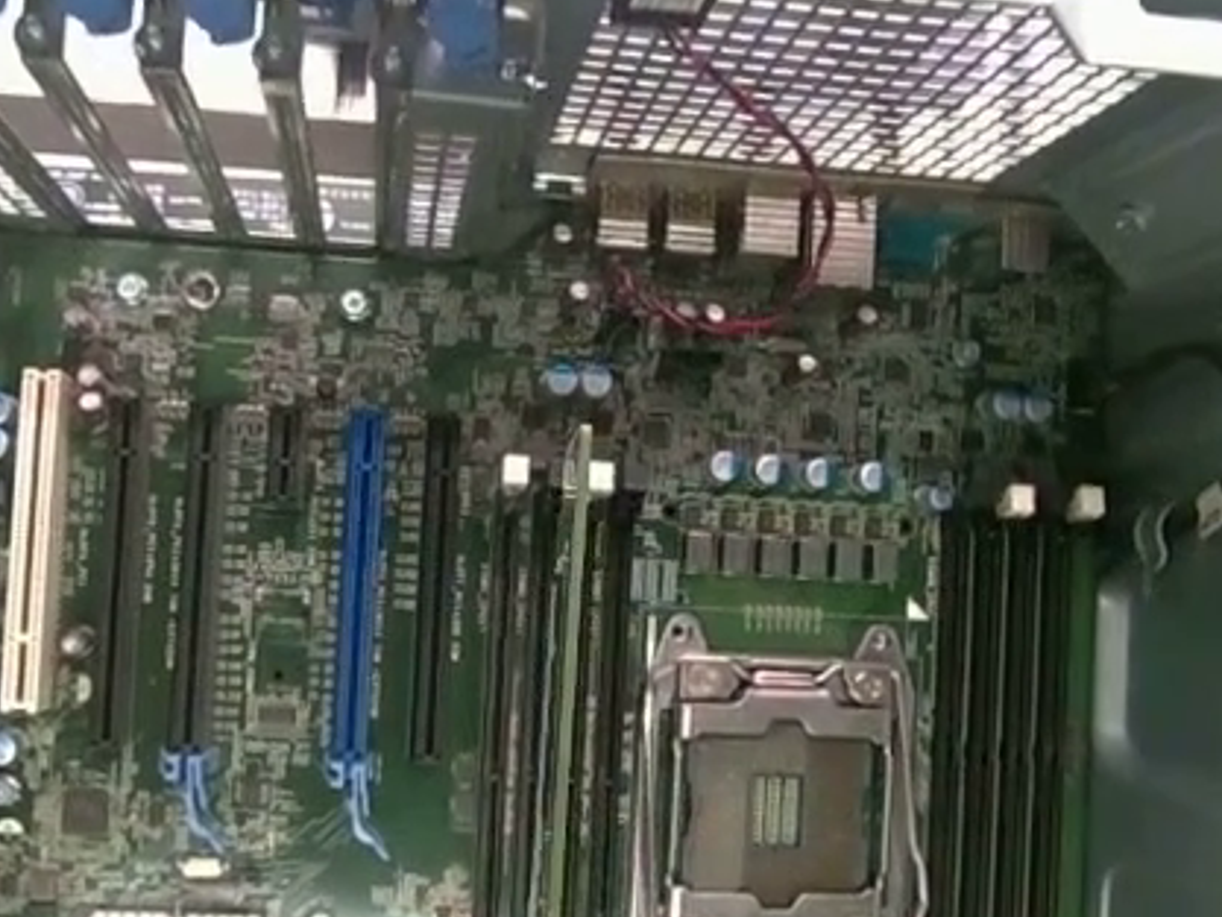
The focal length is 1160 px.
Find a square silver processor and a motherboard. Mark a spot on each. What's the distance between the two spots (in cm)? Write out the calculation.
Square silver processor: at (772, 783), depth ≈ 31.4 cm
Motherboard: at (376, 607), depth ≈ 30.8 cm
Offset across the image ≈ 11.7 cm
Depth offset = 31.4 − 30.8 = 0.6 cm
Straight-line distance = √(offset across the image² + depth offset²) = √(11.7² + 0.6²) = 11.7 cm
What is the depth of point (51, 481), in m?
0.289
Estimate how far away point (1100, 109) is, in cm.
23.8
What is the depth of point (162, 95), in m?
0.212
